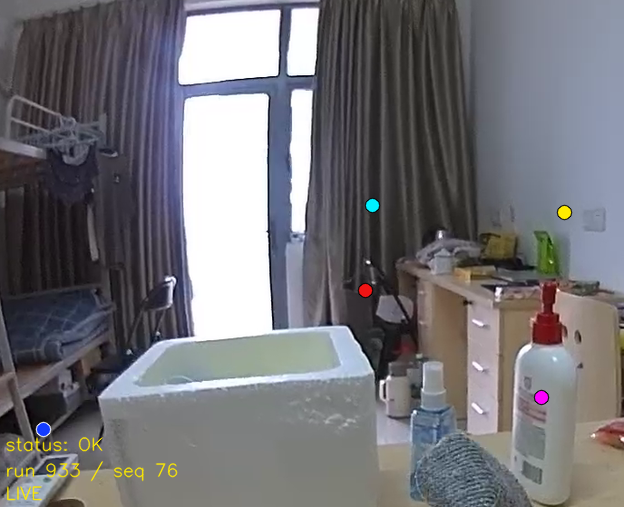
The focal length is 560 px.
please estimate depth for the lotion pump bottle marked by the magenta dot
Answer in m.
about 0.43 m
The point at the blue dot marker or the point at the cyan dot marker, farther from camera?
the point at the cyan dot marker
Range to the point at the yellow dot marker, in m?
about 2.37 m
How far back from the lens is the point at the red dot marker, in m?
about 3.43 m
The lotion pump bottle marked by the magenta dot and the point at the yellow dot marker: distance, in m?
about 2.19 m
